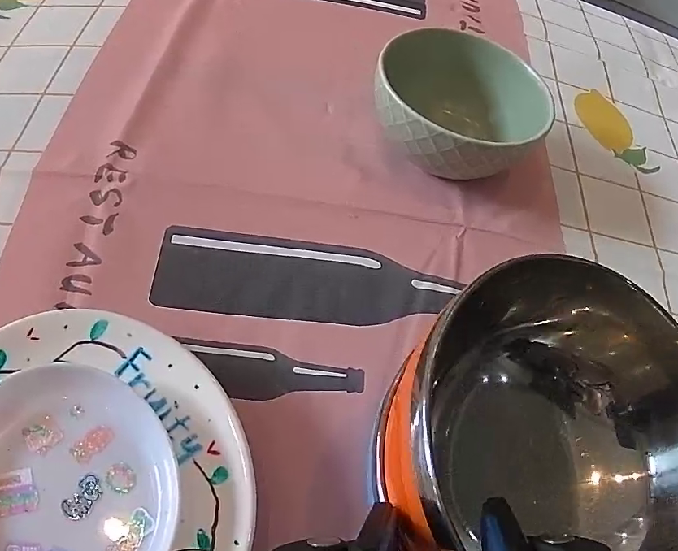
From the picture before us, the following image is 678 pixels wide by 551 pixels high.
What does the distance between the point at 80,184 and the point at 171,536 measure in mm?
181

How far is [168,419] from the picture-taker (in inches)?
8.47

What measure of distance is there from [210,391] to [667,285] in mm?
261

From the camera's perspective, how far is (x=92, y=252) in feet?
0.875

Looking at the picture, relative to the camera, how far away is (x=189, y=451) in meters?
0.210

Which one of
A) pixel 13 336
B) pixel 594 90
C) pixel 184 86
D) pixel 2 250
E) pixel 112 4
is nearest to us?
pixel 13 336

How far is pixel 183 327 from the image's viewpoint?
0.832ft

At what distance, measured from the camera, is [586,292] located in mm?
188

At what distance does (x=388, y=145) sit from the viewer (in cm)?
33.2

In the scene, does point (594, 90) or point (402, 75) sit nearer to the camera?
point (402, 75)

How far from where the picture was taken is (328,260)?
284 mm

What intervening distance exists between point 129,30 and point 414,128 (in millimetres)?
210

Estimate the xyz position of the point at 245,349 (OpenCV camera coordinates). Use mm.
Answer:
(-40, 30, 253)

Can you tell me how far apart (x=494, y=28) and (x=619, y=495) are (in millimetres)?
357

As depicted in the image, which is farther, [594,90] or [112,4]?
[594,90]

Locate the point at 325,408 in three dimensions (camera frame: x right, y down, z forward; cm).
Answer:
(-0.6, 5.4, 24.5)

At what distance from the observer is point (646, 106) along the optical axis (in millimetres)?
416

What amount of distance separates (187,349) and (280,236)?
82 mm

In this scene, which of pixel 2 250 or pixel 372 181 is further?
pixel 372 181

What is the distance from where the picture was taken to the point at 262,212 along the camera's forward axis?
0.293 metres

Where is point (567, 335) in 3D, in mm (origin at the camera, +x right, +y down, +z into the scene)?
(77, 19, 195)

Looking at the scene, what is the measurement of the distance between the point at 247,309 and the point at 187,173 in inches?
3.30

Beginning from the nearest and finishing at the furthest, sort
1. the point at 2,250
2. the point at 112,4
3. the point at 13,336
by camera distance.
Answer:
1. the point at 13,336
2. the point at 2,250
3. the point at 112,4
